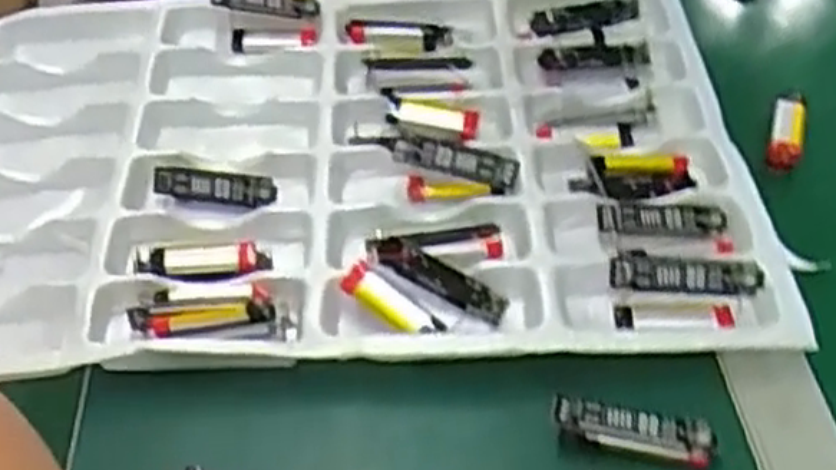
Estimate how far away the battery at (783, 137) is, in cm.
60.7
